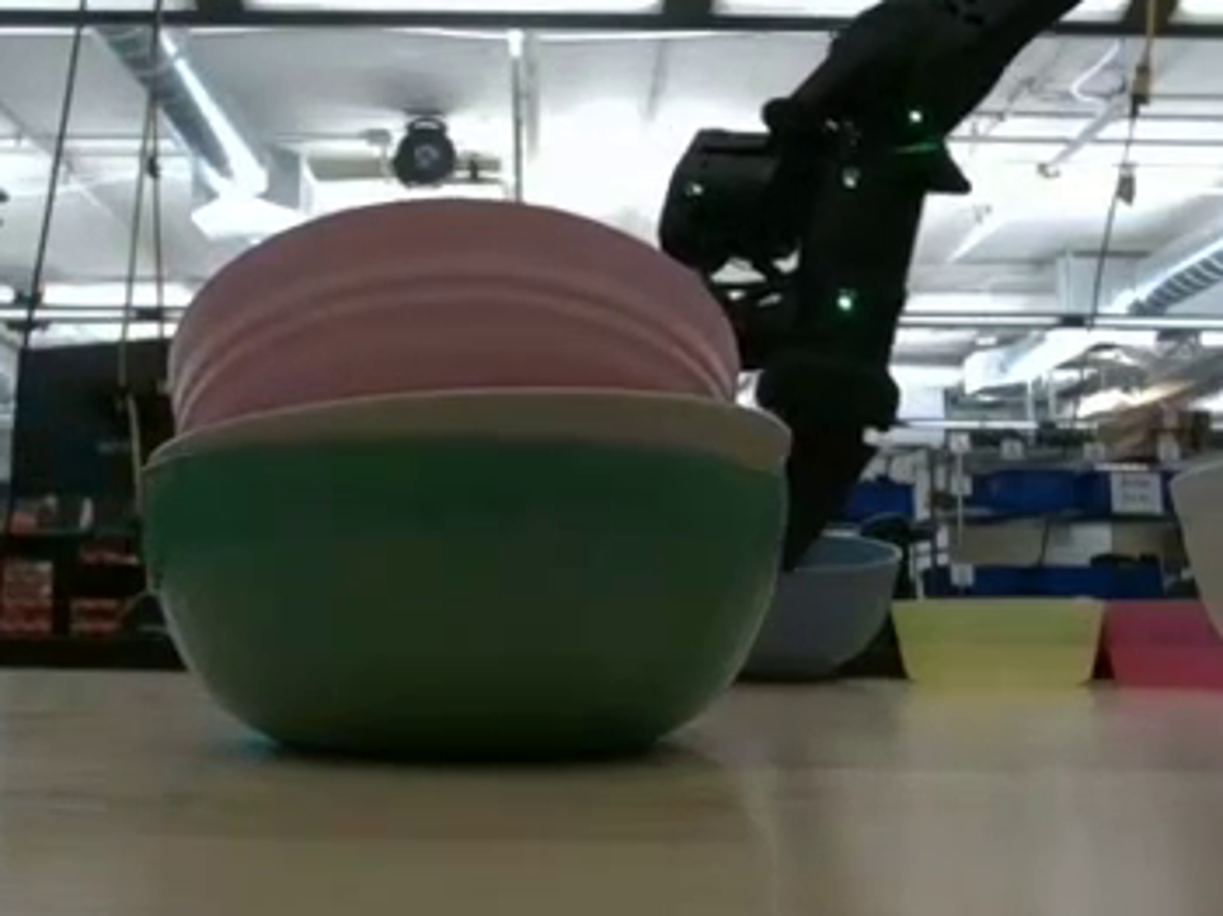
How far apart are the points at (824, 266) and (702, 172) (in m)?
0.09
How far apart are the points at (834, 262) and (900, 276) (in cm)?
3.5
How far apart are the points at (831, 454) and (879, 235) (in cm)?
10.9
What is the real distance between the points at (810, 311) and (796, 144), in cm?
9.4
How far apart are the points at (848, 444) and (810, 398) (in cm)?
5.0
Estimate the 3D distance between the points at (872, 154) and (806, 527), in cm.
18.6
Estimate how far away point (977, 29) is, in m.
0.54
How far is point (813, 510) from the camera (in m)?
0.56
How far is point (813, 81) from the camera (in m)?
0.56
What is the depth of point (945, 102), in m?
0.57
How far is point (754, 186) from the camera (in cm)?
58.6
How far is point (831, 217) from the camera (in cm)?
56.3
